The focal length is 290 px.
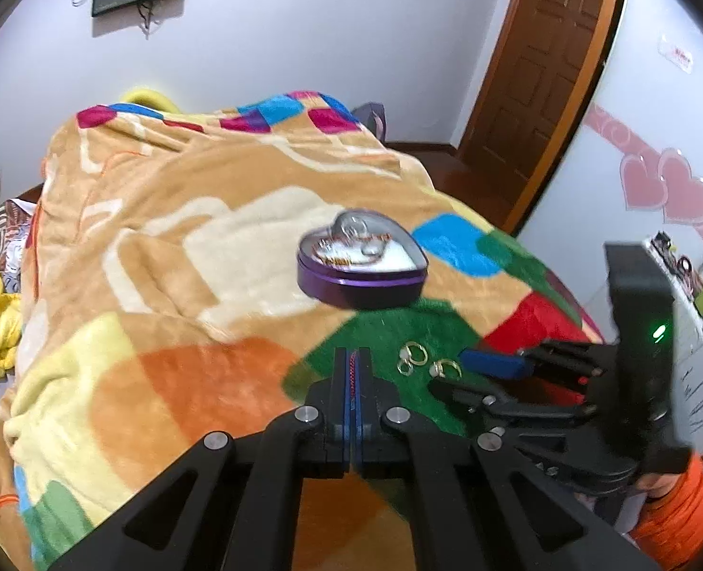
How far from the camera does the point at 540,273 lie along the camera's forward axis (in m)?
0.31

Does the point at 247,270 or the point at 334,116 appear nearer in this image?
the point at 247,270

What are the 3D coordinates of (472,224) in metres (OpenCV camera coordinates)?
(0.153, -0.077, 0.341)

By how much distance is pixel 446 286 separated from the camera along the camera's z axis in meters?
0.25

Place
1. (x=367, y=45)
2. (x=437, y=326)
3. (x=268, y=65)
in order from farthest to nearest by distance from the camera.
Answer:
1. (x=367, y=45)
2. (x=268, y=65)
3. (x=437, y=326)

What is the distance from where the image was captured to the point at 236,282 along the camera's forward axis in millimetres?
220

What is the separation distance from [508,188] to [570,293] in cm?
170.2

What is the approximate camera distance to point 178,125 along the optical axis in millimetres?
448

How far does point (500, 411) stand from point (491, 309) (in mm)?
118

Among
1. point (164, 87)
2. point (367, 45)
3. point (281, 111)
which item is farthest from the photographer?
point (367, 45)

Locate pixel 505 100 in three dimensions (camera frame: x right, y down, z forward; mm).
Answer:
(1019, -1221, 1445)

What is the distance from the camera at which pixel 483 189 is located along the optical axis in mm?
1750

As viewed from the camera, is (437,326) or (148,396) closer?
(148,396)

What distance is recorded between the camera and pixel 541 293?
0.880 ft

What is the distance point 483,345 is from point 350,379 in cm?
14.8

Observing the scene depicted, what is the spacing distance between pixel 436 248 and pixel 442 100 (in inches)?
75.06

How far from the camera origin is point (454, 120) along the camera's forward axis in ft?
6.04

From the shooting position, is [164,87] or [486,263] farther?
[164,87]

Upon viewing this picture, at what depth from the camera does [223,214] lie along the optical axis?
263 millimetres

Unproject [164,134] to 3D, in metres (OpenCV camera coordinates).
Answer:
(-0.355, -0.284, 0.413)

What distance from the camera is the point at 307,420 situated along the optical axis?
3.00 inches

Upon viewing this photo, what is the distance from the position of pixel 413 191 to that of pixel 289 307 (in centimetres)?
24.5

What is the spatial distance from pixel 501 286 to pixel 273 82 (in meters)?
1.38
